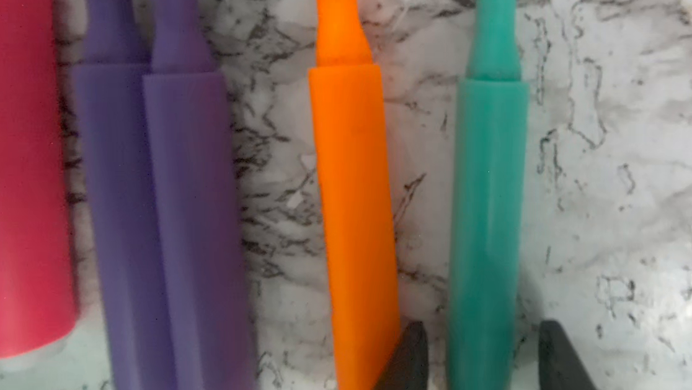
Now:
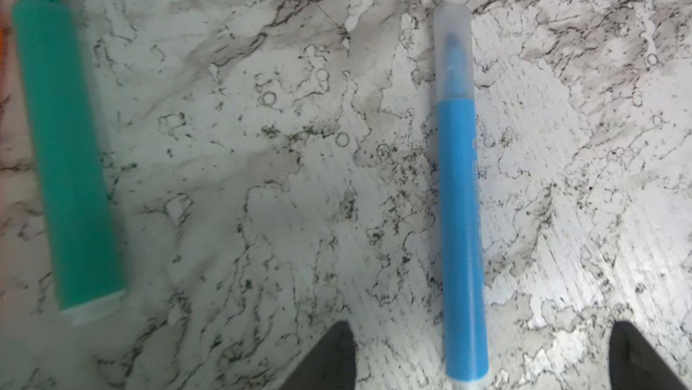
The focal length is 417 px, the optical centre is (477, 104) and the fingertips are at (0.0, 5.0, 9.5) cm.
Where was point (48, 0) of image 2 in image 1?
[509, 80]
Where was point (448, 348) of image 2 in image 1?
out of view
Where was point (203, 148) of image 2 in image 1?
[646, 342]
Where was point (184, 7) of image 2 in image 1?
[688, 115]
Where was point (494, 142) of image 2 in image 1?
out of view
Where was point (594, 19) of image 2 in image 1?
out of view
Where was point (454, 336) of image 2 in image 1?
out of view
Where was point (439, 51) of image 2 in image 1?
out of view
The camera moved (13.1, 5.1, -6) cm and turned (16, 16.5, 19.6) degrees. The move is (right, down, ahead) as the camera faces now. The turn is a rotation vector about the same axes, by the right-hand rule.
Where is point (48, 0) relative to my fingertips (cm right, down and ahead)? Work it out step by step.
Same point in image 1: (509, 80)
Lens distortion: small
Corrected for the turn = (509, 80) rotated by (-16, -16.5, -19.6) degrees = (399, 209)
Shift in x = 399 − 48 = 351 px
Pixels from centre = 399 − 477 = -78 px
Depth = (focal length × move right − pixels from centre × move ahead) ÷ shift = (417 × 13.1 − (-78) × (-6)) ÷ 351 = (5462.7 − 468) ÷ 351 = 4994.7 ÷ 351 = 14.2 cm
Right of the camera ≈ -14.7 cm
Down from the camera ≈ -3.3 cm
From the fingertips = (right, down, depth) − fingertips = (-14.7, -3.3, 14.2) − (0.0, 5.0, 9.5) = (-14.7, -8.3, 4.7) cm
Is that point where the fingertips would close? no
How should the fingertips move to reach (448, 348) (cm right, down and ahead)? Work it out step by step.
Same point in image 1: out of view, so can't triangulate
Depth by eye ≈ 14.8 cm
Right of the camera ≈ -1.1 cm
Down from the camera ≈ 8.1 cm
From the fingertips = (right, down, depth) − fingertips = (-1.1, 8.1, 14.8) − (0.0, 5.0, 9.5) = (-1.1, 3.1, 5.3) cm
Is that point where the fingertips would close? no
